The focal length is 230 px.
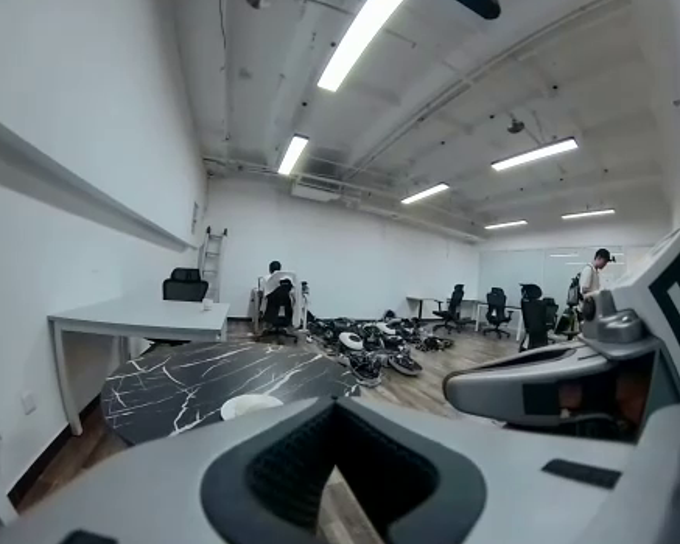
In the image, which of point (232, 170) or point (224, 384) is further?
point (232, 170)

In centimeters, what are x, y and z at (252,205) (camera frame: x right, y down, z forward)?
(-185.9, -143.5, 476.8)

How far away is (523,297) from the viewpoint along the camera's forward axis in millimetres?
2127

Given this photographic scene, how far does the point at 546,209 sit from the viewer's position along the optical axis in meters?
5.024

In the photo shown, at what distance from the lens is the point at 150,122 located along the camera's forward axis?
4.741 ft

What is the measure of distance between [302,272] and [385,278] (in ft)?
6.873

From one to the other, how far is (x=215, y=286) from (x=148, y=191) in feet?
9.543

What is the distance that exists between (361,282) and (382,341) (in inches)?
88.22

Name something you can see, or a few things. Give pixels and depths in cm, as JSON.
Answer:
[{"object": "plate", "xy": [249, 404], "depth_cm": 49.7}]

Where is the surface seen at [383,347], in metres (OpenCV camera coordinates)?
(0.677, 1.163, 3.472)

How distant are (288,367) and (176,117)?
2901 millimetres

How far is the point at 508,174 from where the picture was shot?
4.396m

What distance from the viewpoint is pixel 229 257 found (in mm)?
4521

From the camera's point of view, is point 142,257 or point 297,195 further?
point 297,195

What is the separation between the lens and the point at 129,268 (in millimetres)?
1743

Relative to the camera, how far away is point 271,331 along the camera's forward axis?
3.657 m

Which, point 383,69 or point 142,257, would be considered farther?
point 383,69

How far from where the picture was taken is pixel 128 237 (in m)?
1.668
